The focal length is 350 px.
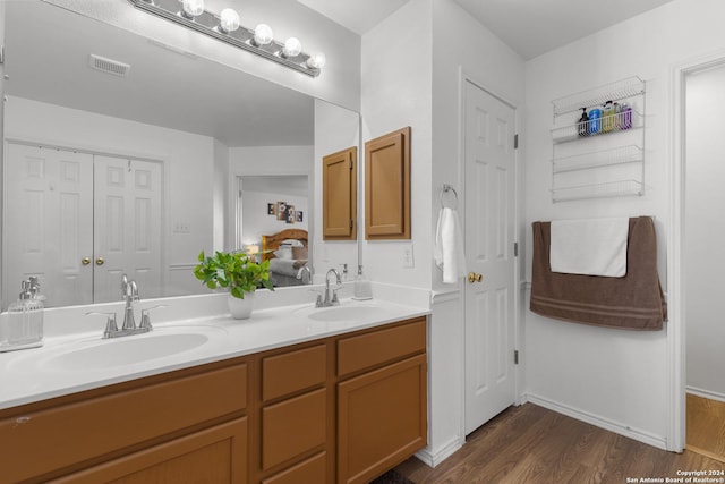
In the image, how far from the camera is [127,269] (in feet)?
4.83

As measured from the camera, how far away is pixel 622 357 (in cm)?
216

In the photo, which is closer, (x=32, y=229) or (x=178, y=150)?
(x=32, y=229)

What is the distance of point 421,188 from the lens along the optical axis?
1.95 metres

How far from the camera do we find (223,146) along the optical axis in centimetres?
177

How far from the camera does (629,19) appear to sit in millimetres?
2145

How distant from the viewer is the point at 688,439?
204 cm

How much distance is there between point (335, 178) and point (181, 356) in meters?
1.45

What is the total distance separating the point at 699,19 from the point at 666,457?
239 cm

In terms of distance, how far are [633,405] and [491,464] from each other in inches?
39.5

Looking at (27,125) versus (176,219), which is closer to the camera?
(27,125)

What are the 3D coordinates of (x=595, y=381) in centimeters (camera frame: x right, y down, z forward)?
(152, 91, 228)

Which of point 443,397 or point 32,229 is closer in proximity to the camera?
point 32,229

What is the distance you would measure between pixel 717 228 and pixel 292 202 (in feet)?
9.90

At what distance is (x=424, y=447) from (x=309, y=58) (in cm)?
225

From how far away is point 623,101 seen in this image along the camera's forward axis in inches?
84.9

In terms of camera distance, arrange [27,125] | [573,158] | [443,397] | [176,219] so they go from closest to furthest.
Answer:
[27,125]
[176,219]
[443,397]
[573,158]

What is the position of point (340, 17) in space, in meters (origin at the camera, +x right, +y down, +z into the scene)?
(-0.14, -1.38, 2.15)

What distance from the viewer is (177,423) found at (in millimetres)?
1046

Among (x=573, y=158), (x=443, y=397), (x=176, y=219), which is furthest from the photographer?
(x=573, y=158)

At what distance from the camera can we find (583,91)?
2.33m

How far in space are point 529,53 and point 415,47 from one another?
3.64ft

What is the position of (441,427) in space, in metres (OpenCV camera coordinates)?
(0.44, 1.03, 1.94)
